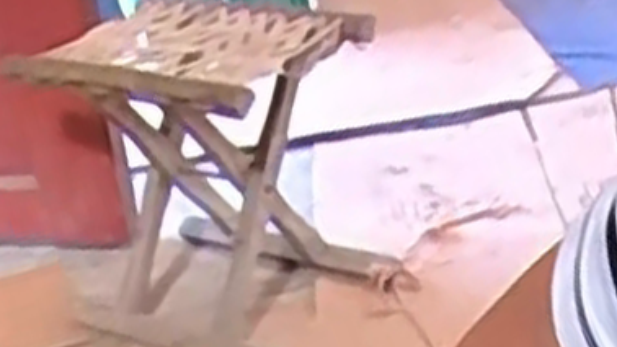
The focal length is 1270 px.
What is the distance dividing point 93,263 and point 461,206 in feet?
1.576

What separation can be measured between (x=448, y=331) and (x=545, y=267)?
3.409 ft

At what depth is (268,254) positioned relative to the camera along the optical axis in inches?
59.14

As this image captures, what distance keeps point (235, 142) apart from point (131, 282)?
0.895ft

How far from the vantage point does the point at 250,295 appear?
1.470 m

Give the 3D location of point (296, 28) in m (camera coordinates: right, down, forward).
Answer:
(-0.013, -0.155, 1.370)

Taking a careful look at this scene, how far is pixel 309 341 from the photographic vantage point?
4.504 ft

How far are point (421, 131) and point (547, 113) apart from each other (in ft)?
0.610

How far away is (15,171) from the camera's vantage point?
169.9 cm

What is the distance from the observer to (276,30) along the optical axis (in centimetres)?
137.4

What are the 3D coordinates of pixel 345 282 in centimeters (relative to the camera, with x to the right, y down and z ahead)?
(4.2, 12.5, 144.9)

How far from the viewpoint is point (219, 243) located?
5.387ft

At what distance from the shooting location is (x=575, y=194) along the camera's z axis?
1.684 metres

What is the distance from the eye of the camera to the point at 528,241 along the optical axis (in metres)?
1.579

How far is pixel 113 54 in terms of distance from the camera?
1414 mm

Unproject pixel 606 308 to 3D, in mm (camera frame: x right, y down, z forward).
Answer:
(85, 38, 358)

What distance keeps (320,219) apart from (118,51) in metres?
0.413
